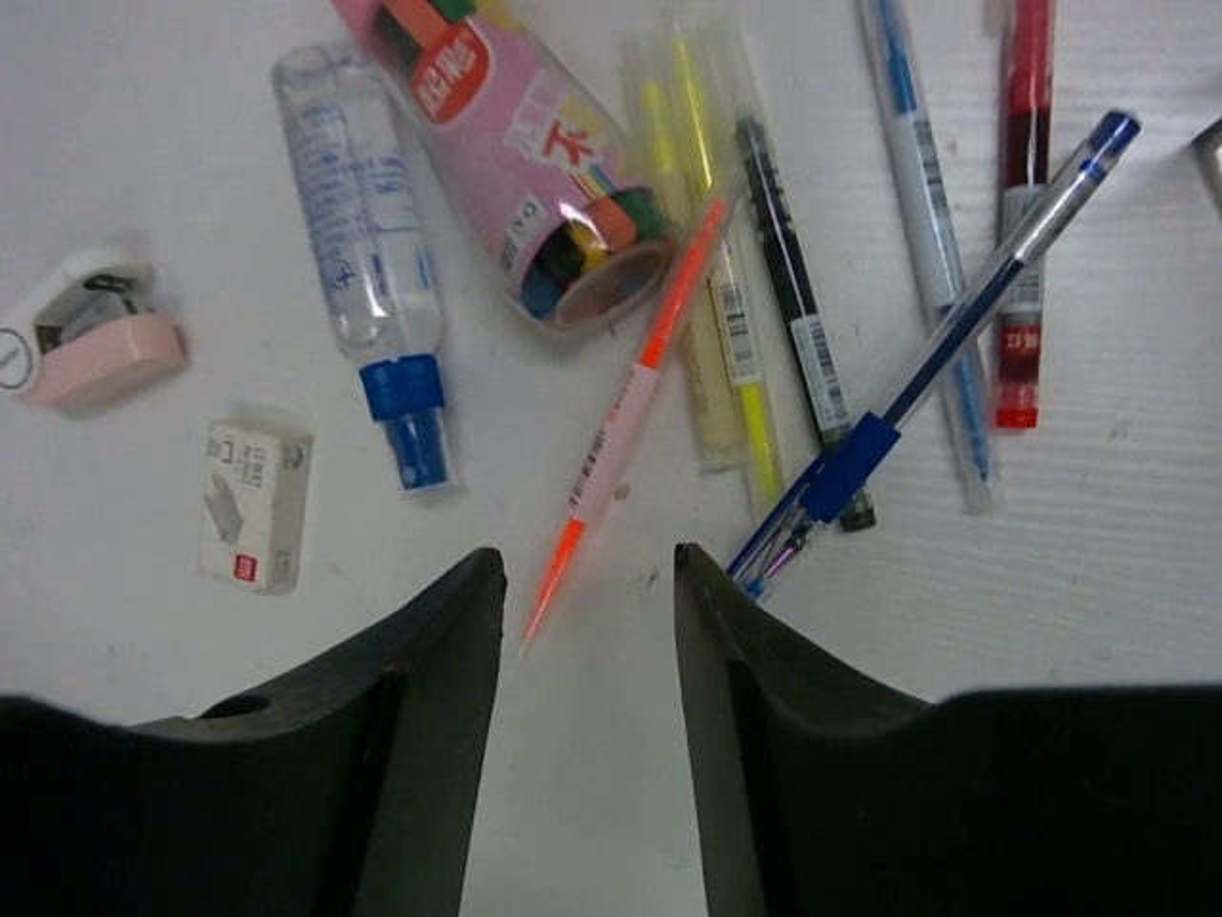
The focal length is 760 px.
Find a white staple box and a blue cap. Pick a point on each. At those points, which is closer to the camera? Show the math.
White staple box: at (254, 503), depth ~ 24.5 cm
Blue cap: at (403, 388), depth ~ 21.6 cm
Comparison: 21.6 < 24.5
Closer: blue cap
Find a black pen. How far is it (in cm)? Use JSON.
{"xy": [793, 287], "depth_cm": 19.8}
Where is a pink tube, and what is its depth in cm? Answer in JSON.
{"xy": [506, 153], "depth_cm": 17.9}
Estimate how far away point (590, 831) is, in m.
0.233
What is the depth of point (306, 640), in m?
0.261
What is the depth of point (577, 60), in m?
0.214
